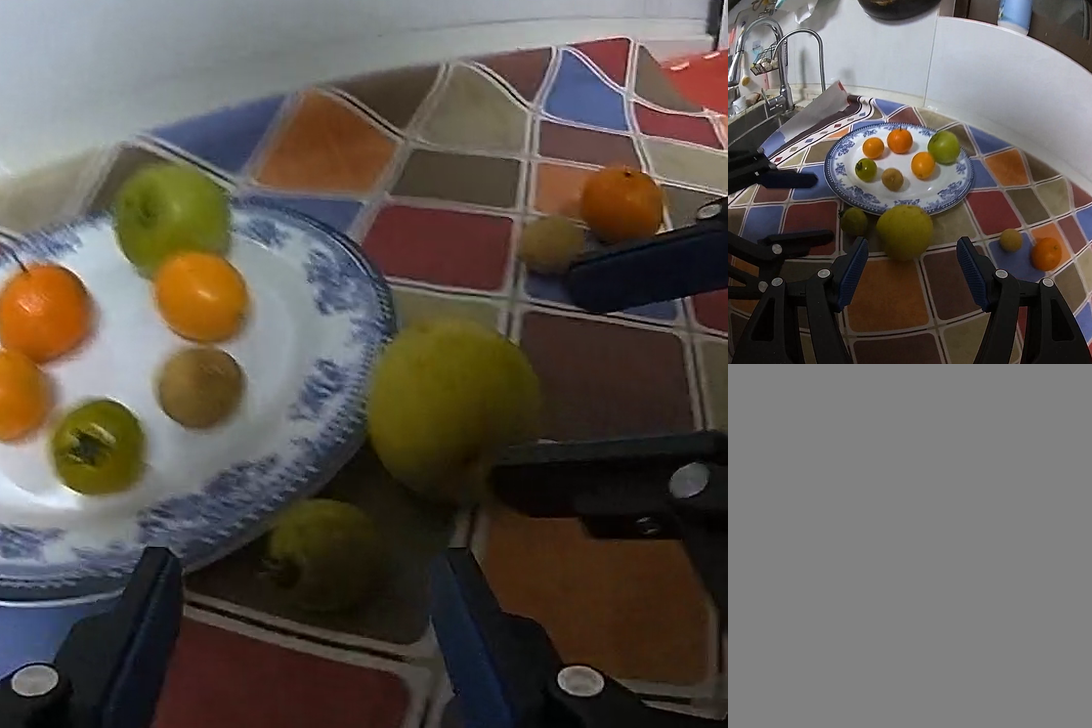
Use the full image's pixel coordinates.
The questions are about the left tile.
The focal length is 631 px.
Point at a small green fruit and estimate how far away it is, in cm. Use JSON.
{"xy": [323, 554], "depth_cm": 14.5}
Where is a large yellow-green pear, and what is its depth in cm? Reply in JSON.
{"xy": [451, 409], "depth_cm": 15.0}
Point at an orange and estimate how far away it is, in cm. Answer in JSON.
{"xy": [621, 201], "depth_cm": 24.9}
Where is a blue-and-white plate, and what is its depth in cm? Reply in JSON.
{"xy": [314, 413], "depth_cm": 19.2}
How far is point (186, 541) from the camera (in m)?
0.161
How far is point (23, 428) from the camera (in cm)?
20.0
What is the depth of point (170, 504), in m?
0.175
